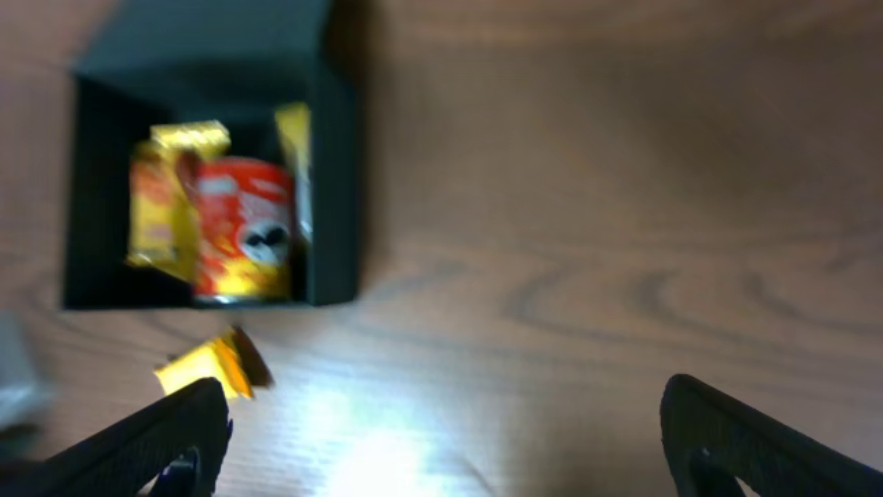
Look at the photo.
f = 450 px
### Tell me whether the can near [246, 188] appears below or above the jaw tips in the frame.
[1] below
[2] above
[2]

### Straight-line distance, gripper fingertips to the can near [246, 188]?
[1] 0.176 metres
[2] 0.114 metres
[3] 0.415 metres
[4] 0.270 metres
[4]

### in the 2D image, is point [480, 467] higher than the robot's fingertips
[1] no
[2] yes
[1]

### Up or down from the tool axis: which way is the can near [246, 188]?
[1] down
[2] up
[1]

